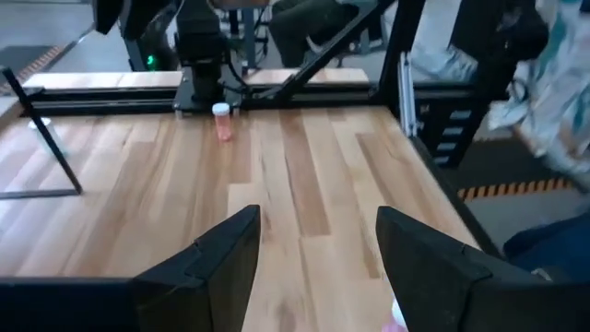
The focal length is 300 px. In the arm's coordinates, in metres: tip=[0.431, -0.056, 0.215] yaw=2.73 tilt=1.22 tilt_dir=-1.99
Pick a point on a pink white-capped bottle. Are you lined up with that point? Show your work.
Pink white-capped bottle: at (219, 109)
Spot straight below the gripper: below the image
Offset right in the image: about -0.134 m
Offset up in the image: about 0.356 m
Image right, in the arm's axes = (cos(yaw), sin(yaw)) = (cos(2.73), sin(2.73)) = (-0.916, 0.400)
Image up, in the arm's axes = (-sin(yaw), cos(yaw)) = (-0.400, -0.916)
Move = offset right * image right + offset up * image up = -0.134 * (-0.916, 0.400) + 0.356 * (-0.400, -0.916) = (-0.020, -0.380) m
New position = tip + move = (0.431, -0.056) + (-0.020, -0.380) = (0.411, -0.436) m
Length of the move = sqrt((-0.020)^2 + (-0.380)^2) = 0.381 m
Lined up (within 0.02 m)? 0.381 >= 0.02, so no
